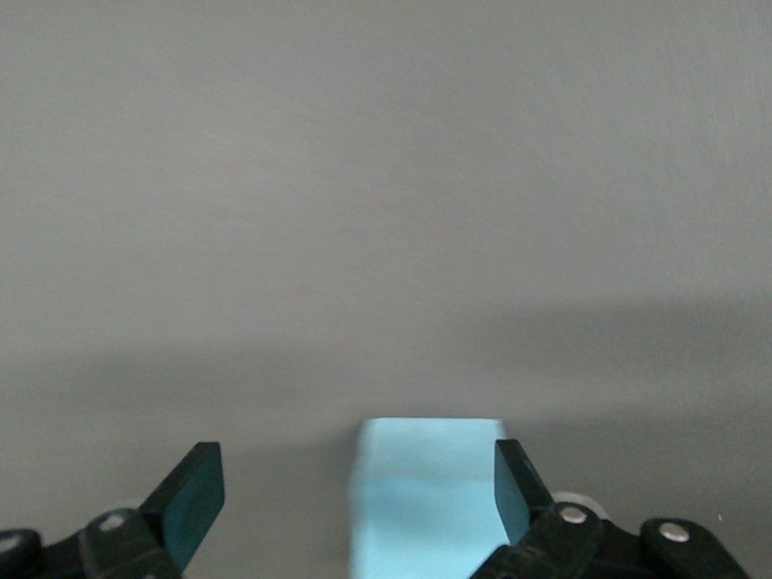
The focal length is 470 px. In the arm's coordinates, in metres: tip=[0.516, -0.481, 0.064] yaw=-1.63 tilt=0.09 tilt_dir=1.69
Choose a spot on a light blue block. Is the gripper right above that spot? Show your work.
Light blue block: at (427, 524)
Where the gripper would land: (382, 399)
Gap right in the image: about 0.023 m
Gap up in the image: about -0.047 m
Image right, in the arm's axes = (cos(yaw), sin(yaw)) = (cos(-1.63), sin(-1.63)) = (-0.059, -0.998)
Image up, in the arm's axes = (-sin(yaw), cos(yaw)) = (0.998, -0.059)
Move = gap right * image right + gap up * image up = 0.023 * (-0.059, -0.998) + (-0.047) * (0.998, -0.059) = (-0.048, -0.020) m
Target = tip + move = (0.516, -0.481) + (-0.048, -0.020) = (0.468, -0.501) m
Distance to move = sqrt((-0.048)^2 + (-0.020)^2) = 0.052 m
Lined up (within 0.02 m)? 0.052 >= 0.02, so no
